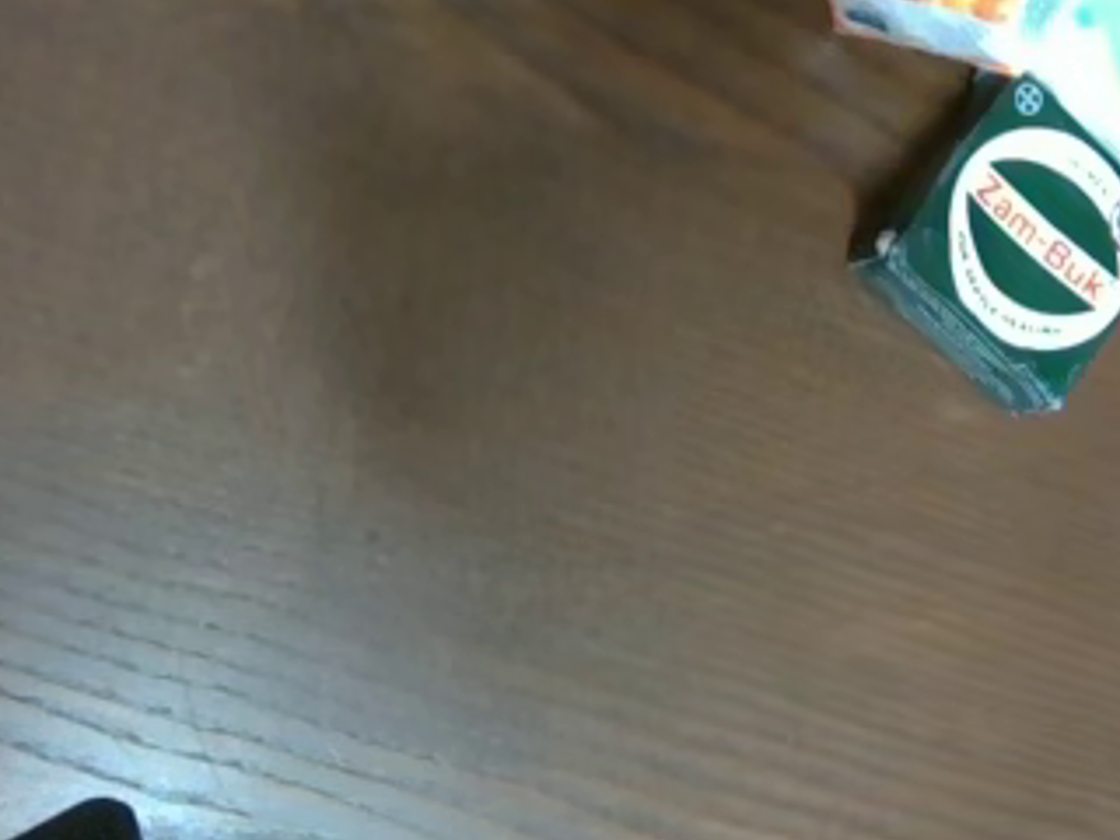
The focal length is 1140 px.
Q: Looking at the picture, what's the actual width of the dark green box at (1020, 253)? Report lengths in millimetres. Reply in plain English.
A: I'd say 61 mm.
